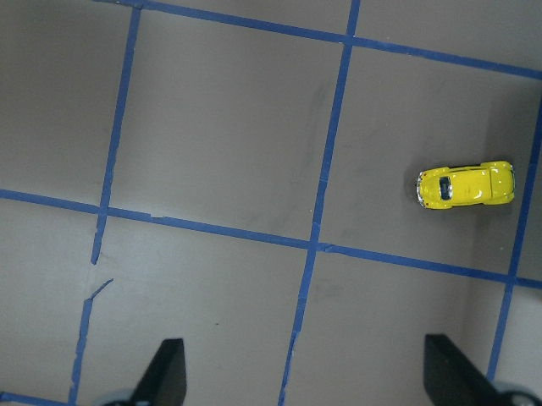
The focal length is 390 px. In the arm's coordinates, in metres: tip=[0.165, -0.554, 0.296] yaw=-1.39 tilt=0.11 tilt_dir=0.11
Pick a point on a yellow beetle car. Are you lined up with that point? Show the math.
Yellow beetle car: pixel (486, 183)
Where the gripper would land: (282, 257)
Error right in the image ≈ 0.222 m
Error up in the image ≈ 0.079 m
Image right, in the arm's axes = (cos(yaw), sin(yaw)) = (cos(-1.39), sin(-1.39)) = (0.180, -0.984)
Image up, in the arm's axes = (-sin(yaw), cos(yaw)) = (0.984, 0.180)
Move = error right × image right + error up × image up = 0.222 × (0.180, -0.984) + 0.079 × (0.984, 0.180) = (0.118, -0.204) m
Goal = tip + move = (0.165, -0.554) + (0.118, -0.204) = (0.283, -0.758) m
Length of the move = √(0.118² + (-0.204)²) = 0.236 m
Lined up (within 0.02 m)? 0.236 ≥ 0.02, so no
